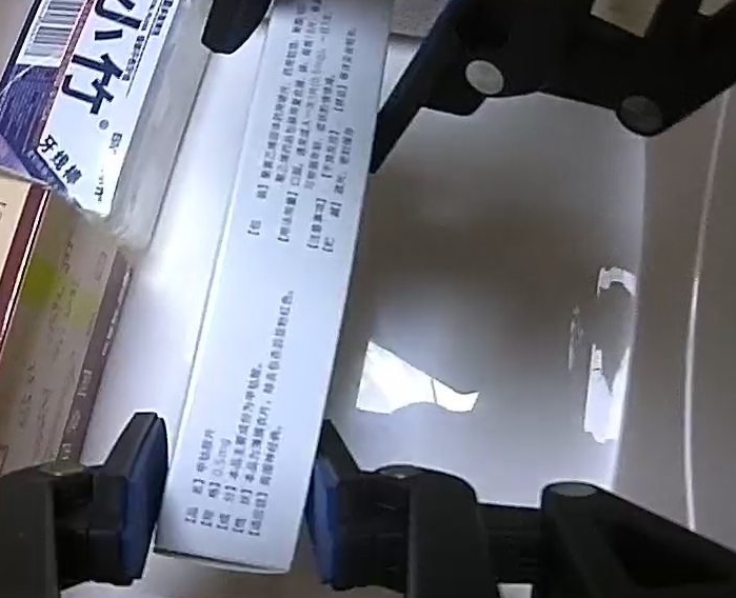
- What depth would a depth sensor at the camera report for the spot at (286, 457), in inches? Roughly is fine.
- 5 inches
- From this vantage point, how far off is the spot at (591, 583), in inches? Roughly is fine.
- 3 inches
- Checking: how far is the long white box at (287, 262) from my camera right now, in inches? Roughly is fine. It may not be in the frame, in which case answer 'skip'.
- 6 inches
